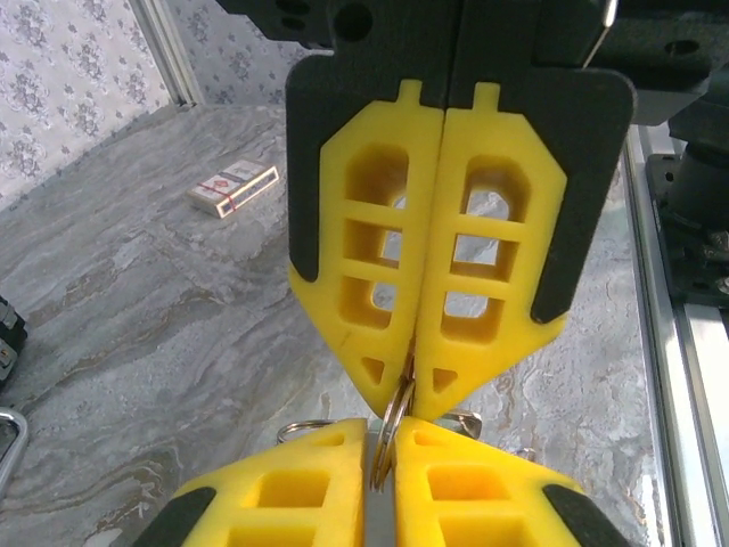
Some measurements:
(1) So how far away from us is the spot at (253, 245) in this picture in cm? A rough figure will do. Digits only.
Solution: 44
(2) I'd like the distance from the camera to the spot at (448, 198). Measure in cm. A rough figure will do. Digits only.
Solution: 7
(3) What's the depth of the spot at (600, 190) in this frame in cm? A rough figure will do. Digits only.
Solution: 7
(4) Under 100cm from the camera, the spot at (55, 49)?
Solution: yes
